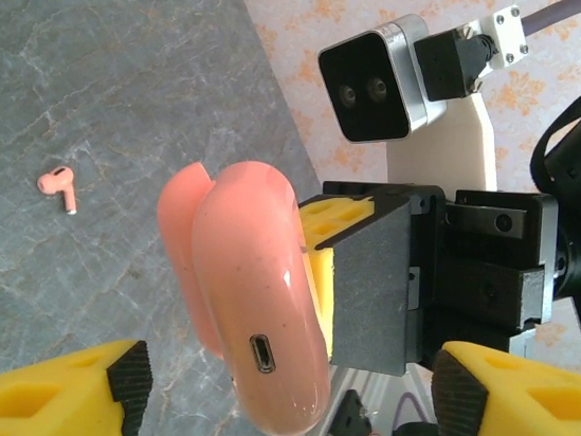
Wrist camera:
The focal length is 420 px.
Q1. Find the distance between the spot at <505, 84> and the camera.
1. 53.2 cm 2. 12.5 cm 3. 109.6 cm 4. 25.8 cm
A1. 1

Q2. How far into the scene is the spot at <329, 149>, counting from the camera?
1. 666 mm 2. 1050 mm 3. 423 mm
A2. 1

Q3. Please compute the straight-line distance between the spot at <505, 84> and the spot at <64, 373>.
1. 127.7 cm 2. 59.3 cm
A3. 2

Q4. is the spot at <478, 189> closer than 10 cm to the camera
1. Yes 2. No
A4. 2

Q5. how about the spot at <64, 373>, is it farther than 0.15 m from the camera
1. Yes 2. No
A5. 2

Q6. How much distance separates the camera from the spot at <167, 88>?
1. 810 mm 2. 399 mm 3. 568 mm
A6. 2

